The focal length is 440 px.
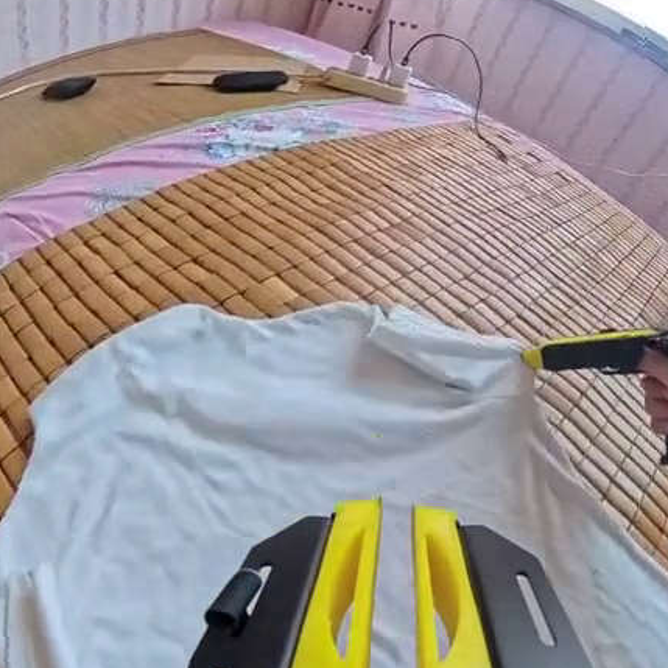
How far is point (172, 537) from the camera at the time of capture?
264 millimetres

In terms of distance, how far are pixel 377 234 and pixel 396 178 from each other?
170 millimetres

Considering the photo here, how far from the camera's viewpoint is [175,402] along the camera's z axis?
0.34m

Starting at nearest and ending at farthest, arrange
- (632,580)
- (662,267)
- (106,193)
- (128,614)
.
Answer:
1. (128,614)
2. (632,580)
3. (106,193)
4. (662,267)

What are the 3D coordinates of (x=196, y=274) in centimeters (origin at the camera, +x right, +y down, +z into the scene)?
(-13.7, -6.5, 44.9)

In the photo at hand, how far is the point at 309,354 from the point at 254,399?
0.07 metres

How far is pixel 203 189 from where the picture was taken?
22.36 inches

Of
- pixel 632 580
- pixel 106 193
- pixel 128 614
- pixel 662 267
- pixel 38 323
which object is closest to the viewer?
pixel 128 614

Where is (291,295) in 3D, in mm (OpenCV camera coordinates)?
(-41, -39, 446)

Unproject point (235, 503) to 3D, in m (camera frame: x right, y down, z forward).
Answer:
(-0.071, 0.113, 0.287)

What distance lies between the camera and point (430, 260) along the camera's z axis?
0.53 meters

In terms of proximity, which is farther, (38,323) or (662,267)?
(662,267)

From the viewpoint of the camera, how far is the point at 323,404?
0.35 metres

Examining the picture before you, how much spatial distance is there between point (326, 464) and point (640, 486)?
1.070ft

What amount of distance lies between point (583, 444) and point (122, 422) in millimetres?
415

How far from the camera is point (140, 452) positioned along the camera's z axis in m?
0.30

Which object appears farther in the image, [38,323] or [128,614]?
[38,323]

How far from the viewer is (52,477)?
0.28m

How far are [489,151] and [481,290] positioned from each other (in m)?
0.49

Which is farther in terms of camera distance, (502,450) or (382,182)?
(382,182)

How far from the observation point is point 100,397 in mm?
325

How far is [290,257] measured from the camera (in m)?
0.49

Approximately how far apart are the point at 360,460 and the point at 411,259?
284mm
